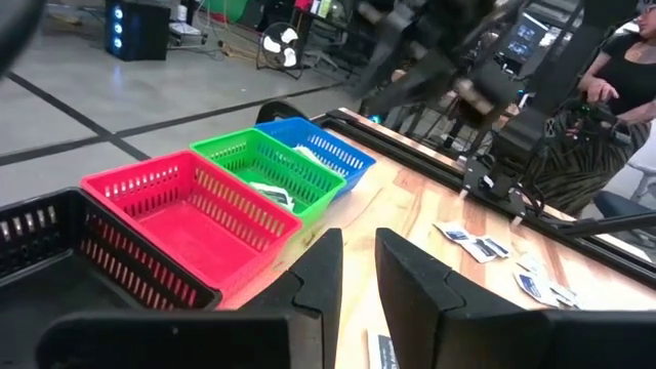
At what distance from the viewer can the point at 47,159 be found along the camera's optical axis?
1.606 m

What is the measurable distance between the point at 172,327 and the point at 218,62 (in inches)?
171.24

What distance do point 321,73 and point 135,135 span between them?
353.3 cm

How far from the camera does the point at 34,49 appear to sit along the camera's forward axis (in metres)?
2.587

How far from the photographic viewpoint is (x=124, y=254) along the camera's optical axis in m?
0.245

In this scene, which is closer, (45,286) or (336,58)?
(45,286)

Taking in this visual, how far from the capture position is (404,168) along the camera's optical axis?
0.668 meters

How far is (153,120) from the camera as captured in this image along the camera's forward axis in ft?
7.416

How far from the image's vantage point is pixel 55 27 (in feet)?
9.852

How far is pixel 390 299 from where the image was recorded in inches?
3.46

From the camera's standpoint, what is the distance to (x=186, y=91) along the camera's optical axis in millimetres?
2853

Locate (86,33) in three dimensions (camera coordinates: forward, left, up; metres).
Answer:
(3.228, 2.395, 1.519)

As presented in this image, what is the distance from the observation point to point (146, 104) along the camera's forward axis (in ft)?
7.974

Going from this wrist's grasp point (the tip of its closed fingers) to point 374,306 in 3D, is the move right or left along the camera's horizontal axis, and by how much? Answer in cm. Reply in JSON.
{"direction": "right", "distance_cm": 3.4}

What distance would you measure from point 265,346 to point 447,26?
316mm

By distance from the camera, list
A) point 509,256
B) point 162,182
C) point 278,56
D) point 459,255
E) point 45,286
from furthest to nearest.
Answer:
point 278,56
point 509,256
point 459,255
point 162,182
point 45,286

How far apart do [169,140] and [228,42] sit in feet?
10.102

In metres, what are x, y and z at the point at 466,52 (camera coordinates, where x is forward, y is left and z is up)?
(0.290, -0.120, 0.119)

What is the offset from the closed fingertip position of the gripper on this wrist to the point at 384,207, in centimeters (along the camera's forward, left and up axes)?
(39.7, -7.3, -1.1)

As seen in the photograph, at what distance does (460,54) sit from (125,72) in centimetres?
322.6

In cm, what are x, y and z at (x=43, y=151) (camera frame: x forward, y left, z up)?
(164.5, 143.6, 18.3)

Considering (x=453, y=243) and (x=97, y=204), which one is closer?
(x=97, y=204)

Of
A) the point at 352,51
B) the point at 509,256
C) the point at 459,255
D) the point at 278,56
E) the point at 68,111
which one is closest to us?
the point at 459,255

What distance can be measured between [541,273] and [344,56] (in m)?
5.050

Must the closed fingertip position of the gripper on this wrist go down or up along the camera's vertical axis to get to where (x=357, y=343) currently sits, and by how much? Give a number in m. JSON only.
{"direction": "down", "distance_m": 0.116}

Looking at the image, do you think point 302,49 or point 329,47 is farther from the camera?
point 329,47

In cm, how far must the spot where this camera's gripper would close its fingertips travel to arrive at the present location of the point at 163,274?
18.2
